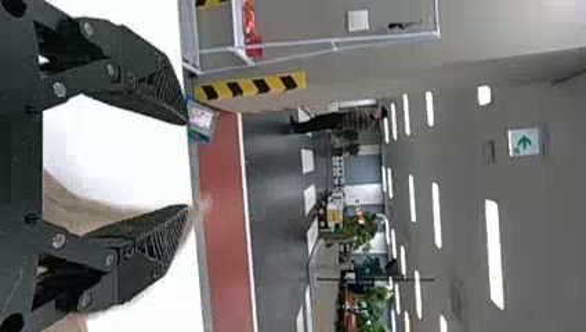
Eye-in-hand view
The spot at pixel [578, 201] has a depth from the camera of 2.2 m.
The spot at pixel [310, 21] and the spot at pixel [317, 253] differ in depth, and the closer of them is the spot at pixel [310, 21].
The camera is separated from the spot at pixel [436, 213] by 5.9 m.
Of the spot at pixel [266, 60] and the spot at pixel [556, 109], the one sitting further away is the spot at pixel [556, 109].
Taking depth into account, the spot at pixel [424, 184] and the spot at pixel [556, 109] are 4.6 m apart.
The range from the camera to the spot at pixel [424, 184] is 6.8 m.
